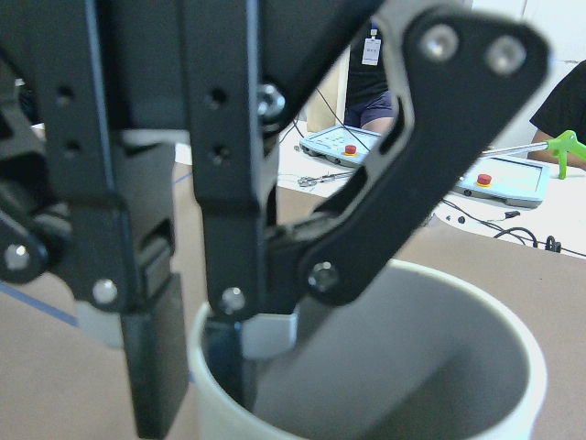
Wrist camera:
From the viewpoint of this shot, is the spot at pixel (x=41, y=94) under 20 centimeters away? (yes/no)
Yes.
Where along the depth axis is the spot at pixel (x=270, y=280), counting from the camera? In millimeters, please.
Approximately 97 millimeters.
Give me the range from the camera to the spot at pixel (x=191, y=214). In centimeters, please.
Approximately 65.8 centimeters.
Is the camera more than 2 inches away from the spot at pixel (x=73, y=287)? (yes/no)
Yes.
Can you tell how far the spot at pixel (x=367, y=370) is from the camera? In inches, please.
Approximately 6.6 inches.
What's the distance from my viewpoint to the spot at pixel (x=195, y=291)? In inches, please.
Approximately 19.5 inches.
